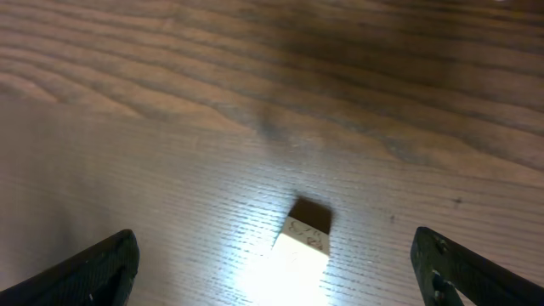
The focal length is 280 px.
Along the viewing direction, how far away is the spot at (175, 189)?
Options: 0.118 meters | 0.199 meters
-> 0.199 meters
Pick the nearer of the spot at (440, 264) and the spot at (144, 93).
Options: the spot at (440, 264) | the spot at (144, 93)
-> the spot at (440, 264)
Estimate the camera's range to the spot at (259, 75).
Options: 0.350 meters | 0.180 meters
-> 0.180 meters
For the log: distance between the spot at (440, 264) and the spot at (259, 75)?
Options: 0.143 meters | 0.032 meters | 0.068 meters
-> 0.143 meters
What's the distance from my viewpoint to the spot at (542, 104)?
Options: 0.081 meters | 0.151 meters | 0.281 meters
-> 0.151 meters
Give the depth of the spot at (303, 202) relative to the camera.
Options: 0.126 meters | 0.260 meters | 0.181 meters
-> 0.181 meters
i need the depth for the spot at (233, 155)
Options: 0.188 meters | 0.025 meters | 0.096 meters | 0.049 meters
-> 0.188 meters
Distance of the spot at (175, 189) relative to the spot at (303, 202)?
Options: 0.092 meters | 0.439 meters | 0.201 meters | 0.042 meters
-> 0.092 meters
